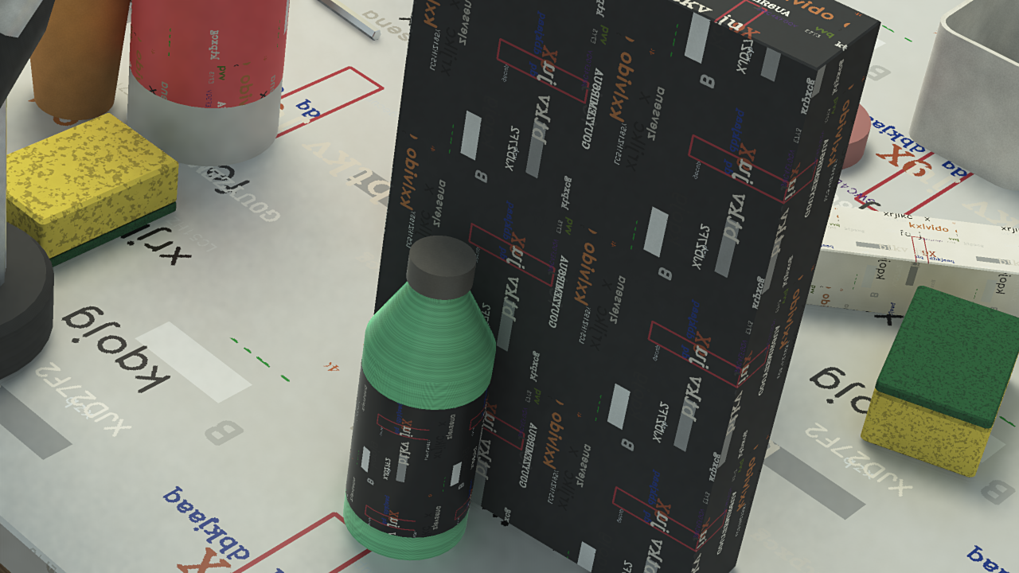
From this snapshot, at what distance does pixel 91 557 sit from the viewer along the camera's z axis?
43.09 inches

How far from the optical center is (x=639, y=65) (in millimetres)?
974

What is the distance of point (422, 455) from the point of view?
108.0cm

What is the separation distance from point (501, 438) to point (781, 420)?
18.6 centimetres

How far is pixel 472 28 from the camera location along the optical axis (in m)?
1.02

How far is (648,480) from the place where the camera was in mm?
1079

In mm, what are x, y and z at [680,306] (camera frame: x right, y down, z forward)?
(74, 9, 1020)

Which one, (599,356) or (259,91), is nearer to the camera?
(599,356)

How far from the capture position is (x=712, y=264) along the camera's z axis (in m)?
1.00

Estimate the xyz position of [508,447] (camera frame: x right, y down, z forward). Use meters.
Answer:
(-0.001, 0.077, 1.125)

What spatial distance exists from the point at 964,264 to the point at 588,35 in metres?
0.40

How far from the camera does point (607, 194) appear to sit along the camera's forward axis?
3.333ft

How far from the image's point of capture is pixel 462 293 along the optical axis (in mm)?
1047

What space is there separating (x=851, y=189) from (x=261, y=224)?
0.36m

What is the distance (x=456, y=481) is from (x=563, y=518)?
0.194 feet

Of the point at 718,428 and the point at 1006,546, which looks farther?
the point at 1006,546

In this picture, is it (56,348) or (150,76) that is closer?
(56,348)
